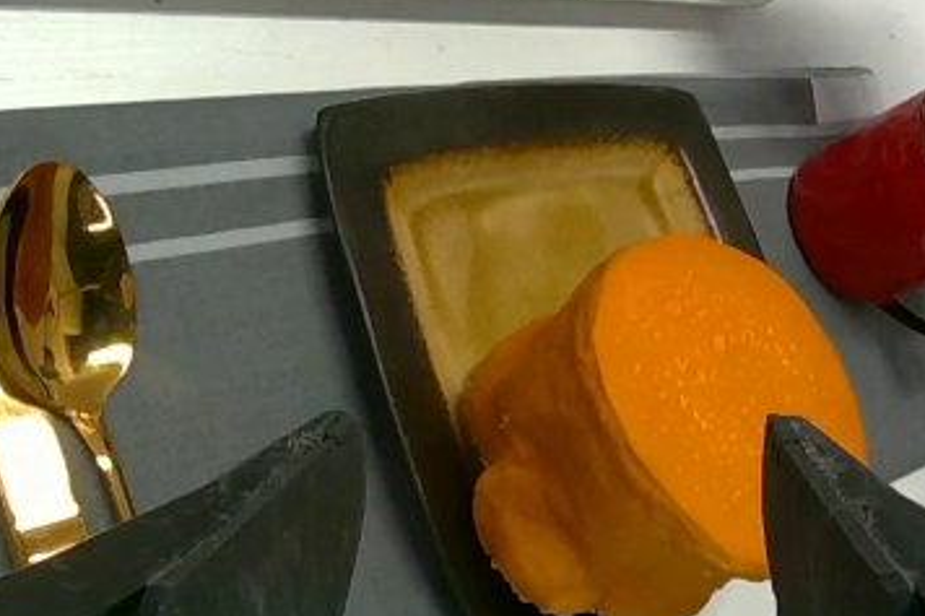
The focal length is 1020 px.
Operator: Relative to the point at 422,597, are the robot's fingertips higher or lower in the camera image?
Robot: higher
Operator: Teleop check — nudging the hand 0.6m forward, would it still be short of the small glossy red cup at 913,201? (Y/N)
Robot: N
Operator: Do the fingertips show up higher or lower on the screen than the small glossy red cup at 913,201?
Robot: lower
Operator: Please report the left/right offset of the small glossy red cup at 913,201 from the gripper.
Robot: 0.146m to the right
